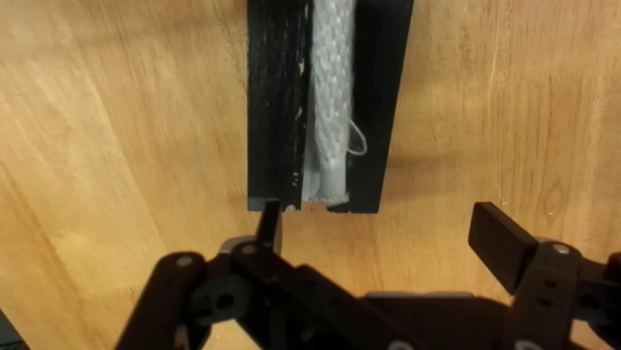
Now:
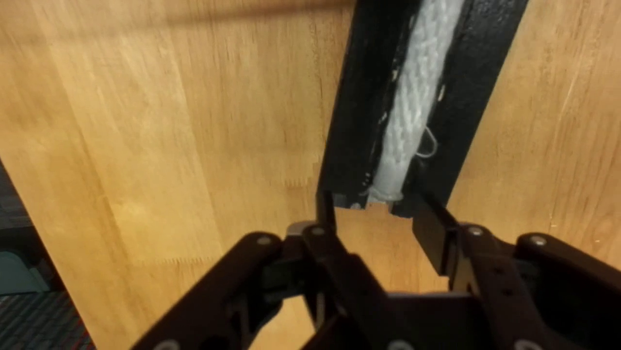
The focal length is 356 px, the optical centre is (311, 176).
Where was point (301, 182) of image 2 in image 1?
[243, 190]
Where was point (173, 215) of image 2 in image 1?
[118, 241]
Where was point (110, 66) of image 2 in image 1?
[24, 95]
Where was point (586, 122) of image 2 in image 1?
[515, 95]
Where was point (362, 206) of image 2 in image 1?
[297, 207]
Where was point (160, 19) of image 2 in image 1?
[68, 40]
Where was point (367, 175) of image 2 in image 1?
[295, 174]
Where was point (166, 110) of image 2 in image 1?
[91, 133]
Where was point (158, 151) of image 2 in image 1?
[90, 177]
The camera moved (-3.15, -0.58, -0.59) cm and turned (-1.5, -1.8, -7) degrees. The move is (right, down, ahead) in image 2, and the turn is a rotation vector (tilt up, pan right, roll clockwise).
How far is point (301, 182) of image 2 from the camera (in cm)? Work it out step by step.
Match in image 1: (243, 190)
Lens distortion: small
Corrected for the turn = (243, 190) rotated by (1.5, 1.8, 7) degrees = (254, 173)
Shift in x = 254 - 301 = -47 px
Pixels from centre = 254 - 311 = -57 px
Depth = (focal length × move right - pixels from centre × move ahead) / shift = (356 × (-3.15) - (-57) × (-0.59)) / (-47) = (-1121.4 - 33.63) / (-47) = -1155.03 / (-47) = 24.6 cm
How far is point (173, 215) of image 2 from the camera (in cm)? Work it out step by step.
Match in image 1: (118, 241)
Lens distortion: small
Corrected for the turn = (118, 241) rotated by (1.5, 1.8, 7) degrees = (127, 208)
Shift in x = 127 - 173 = -46 px
Pixels from centre = 127 - 311 = -184 px
Depth = (focal length × move right - pixels from centre × move ahead) / shift = (356 × (-3.15) - (-184) × (-0.59)) / (-46) = (-1121.4 - 108.56) / (-46) = -1229.96 / (-46) = 26.7 cm
